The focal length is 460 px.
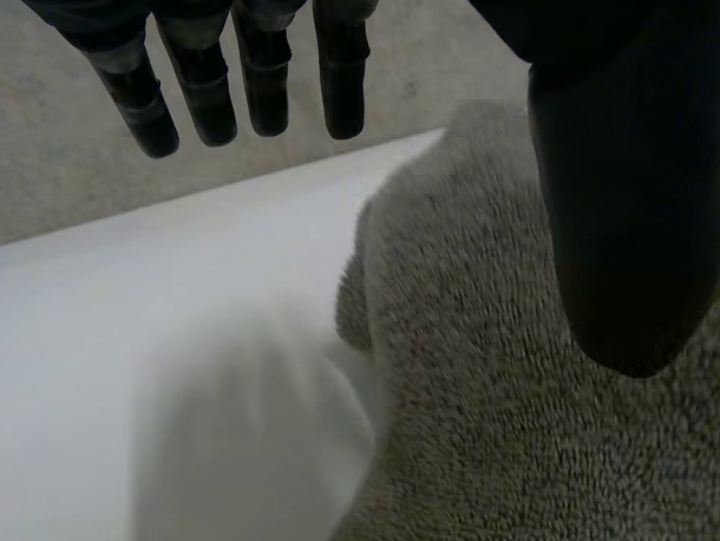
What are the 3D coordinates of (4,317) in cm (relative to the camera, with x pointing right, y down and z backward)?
(-29.9, 3.9, -38.1)

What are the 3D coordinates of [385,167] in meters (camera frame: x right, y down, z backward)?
(0.033, -0.136, -0.610)

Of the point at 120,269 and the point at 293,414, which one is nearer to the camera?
the point at 293,414

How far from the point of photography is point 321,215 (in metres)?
0.478

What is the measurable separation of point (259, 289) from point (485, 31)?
2.034ft

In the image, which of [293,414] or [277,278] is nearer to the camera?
[293,414]

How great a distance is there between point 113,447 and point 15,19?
0.514 meters

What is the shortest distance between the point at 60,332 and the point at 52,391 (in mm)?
70

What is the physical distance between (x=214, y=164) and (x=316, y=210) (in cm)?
23.9

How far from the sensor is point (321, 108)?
682mm

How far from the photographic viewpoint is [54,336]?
355 mm

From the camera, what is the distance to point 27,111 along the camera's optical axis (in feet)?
1.776

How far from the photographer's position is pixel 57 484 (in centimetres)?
24.6

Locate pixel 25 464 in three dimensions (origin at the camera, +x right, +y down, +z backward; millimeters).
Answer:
(-190, 111, -258)

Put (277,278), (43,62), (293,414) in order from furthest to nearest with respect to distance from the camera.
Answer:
1. (43,62)
2. (277,278)
3. (293,414)

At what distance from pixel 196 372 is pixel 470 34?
68.2cm

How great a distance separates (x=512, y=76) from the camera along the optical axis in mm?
799

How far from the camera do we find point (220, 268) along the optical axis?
0.417 metres

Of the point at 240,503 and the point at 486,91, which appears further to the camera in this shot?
the point at 486,91

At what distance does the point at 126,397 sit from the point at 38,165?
42.1cm

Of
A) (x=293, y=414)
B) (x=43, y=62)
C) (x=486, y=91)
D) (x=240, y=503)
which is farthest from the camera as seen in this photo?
(x=486, y=91)

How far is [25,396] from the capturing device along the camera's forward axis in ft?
0.989

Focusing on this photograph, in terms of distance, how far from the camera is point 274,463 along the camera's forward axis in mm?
250
